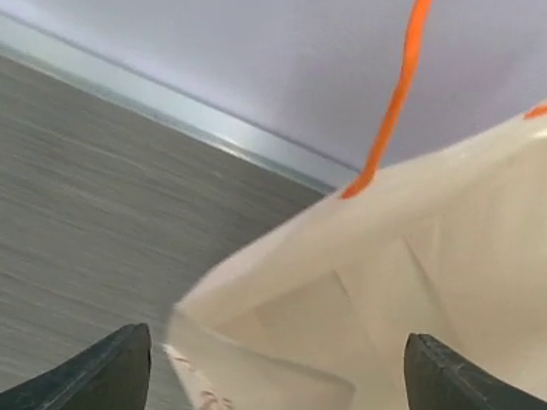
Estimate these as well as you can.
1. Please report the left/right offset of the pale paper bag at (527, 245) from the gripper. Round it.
0.10m right
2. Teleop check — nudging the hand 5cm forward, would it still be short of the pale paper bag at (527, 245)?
yep
